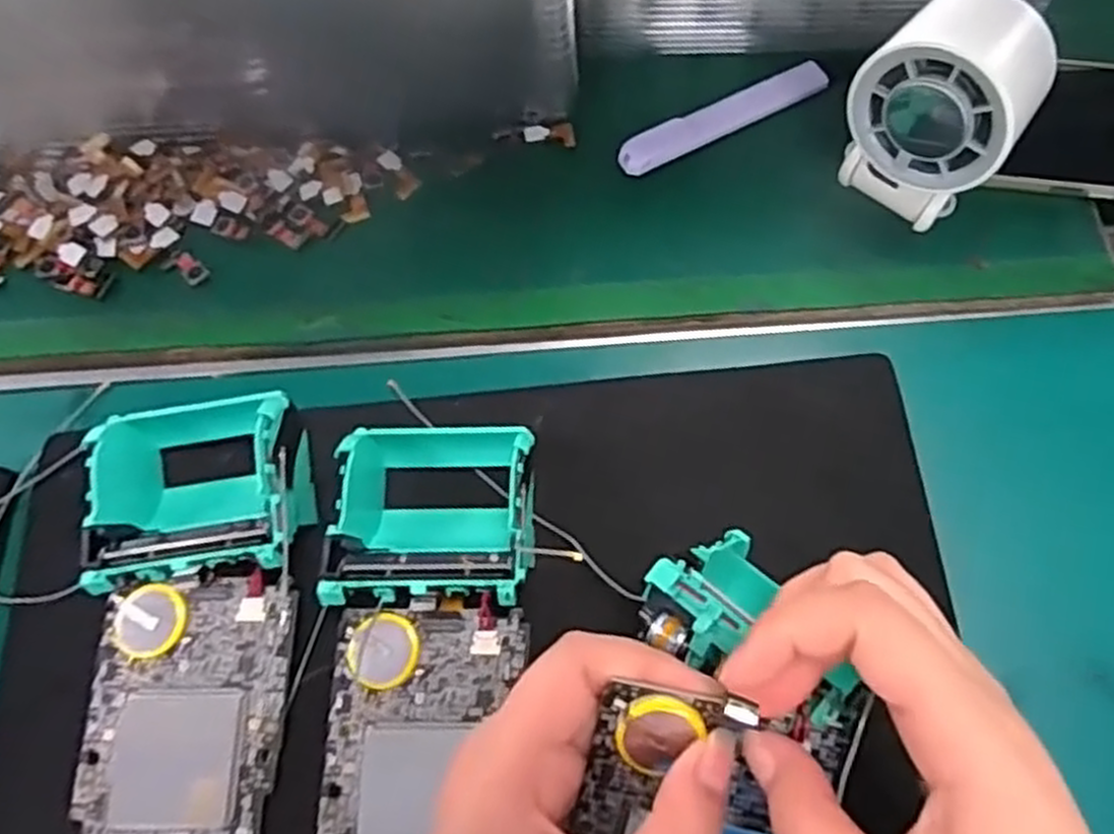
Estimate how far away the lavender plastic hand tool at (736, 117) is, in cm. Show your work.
Edges: (617, 164), (823, 70)
Actual size across the view ≈ 10.7 cm
Apparent size = sqrt((823 - 617)^2 + (164 - 70)^2) = 226 px
Focal length ≈ 810 px
Depth = focal length * actual size / apparent size = 810 * 10.7 / 226 = 38.3 cm
